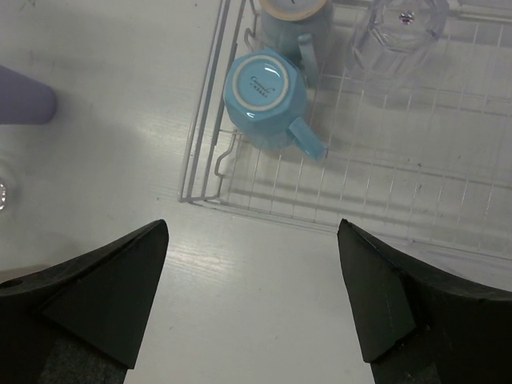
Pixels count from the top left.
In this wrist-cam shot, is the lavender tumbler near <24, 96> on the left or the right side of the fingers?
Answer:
For the lavender tumbler near <24, 96>, it's left.
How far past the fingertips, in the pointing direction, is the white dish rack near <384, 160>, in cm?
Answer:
20.4 cm in the pointing direction.
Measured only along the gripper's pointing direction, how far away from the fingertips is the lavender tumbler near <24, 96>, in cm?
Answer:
About 28.1 cm along the axis.
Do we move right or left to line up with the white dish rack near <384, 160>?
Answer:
Right, that's it.
